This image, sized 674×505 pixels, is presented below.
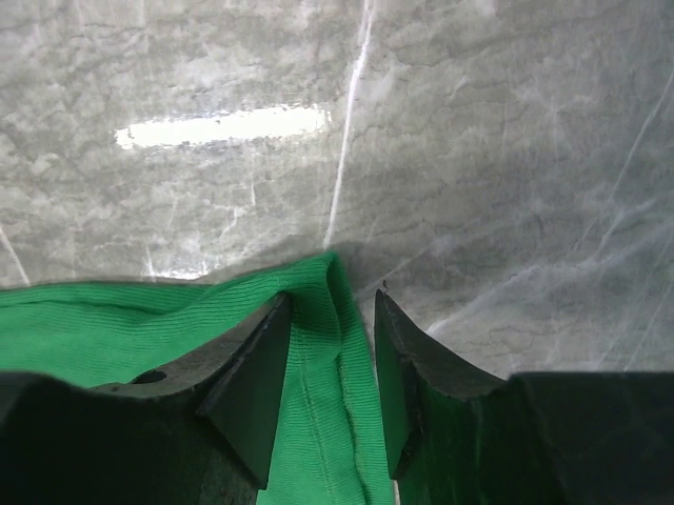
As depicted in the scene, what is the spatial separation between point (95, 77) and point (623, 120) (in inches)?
7.26

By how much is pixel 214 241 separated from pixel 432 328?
0.310ft

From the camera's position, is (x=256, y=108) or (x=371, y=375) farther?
(x=371, y=375)

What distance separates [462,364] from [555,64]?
0.336 feet

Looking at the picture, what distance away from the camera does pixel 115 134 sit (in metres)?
0.158

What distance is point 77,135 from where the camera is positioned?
16.0 cm

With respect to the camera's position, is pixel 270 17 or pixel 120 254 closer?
pixel 270 17

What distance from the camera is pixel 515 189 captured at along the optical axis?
0.143 metres

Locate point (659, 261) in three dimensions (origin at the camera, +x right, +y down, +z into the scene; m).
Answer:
(0.111, 0.004, 0.144)

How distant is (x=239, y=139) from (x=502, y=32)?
9.5 cm

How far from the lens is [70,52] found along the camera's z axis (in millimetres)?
150

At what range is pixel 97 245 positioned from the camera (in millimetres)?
176

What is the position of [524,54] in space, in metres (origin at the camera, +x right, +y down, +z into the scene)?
(0.057, -0.062, 0.129)

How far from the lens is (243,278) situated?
169 millimetres

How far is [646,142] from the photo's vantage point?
0.435ft

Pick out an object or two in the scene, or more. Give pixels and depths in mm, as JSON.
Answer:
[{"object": "green hem", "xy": [332, 348], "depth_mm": 169}]

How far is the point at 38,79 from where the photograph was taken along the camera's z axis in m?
0.155
